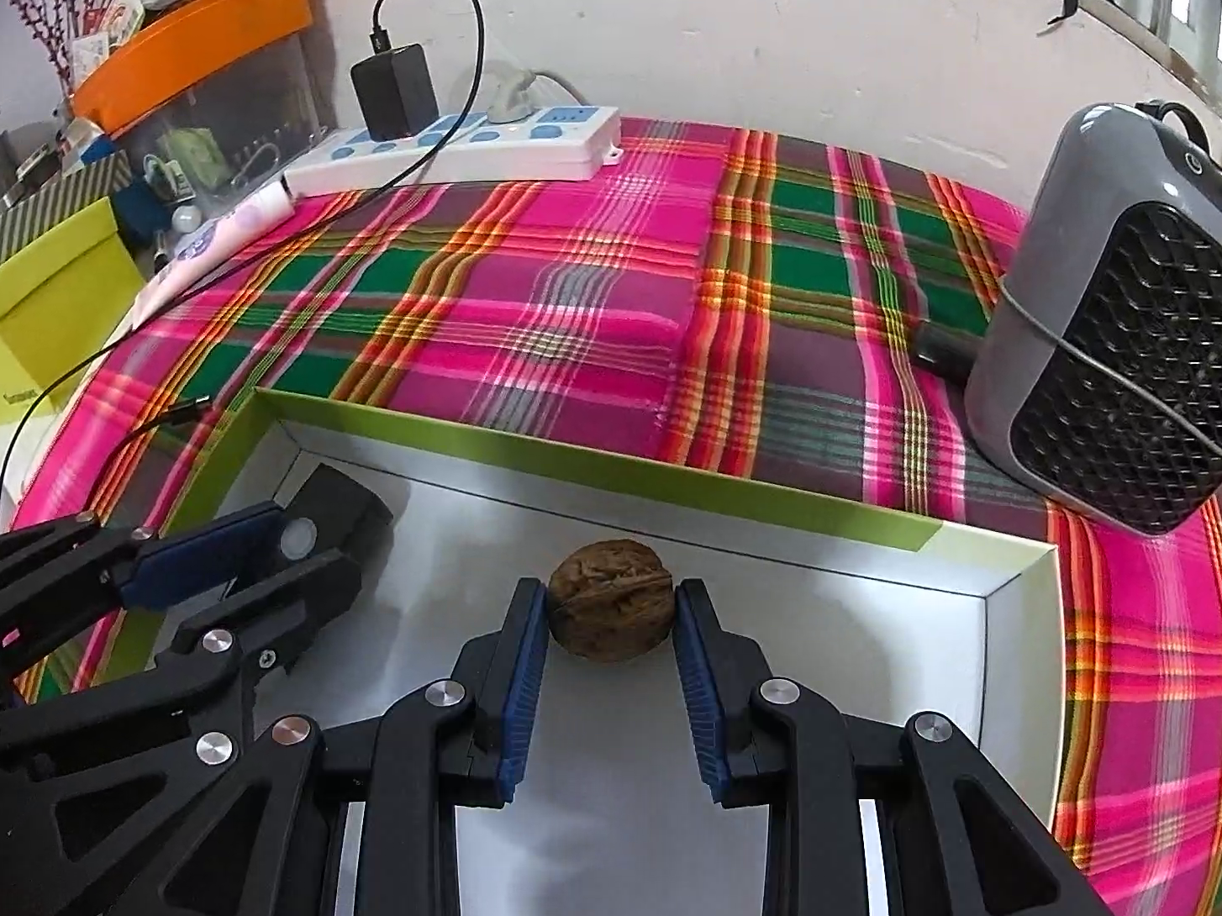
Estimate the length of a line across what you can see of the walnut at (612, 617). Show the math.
Real size ~ 2.9 cm
Edges: (607, 540), (615, 661)
Size in pixels = sqrt((615 - 607)**2 + (661 - 540)**2) = 121 px
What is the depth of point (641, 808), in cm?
10.3
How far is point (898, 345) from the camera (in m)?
0.182
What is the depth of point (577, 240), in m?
0.229
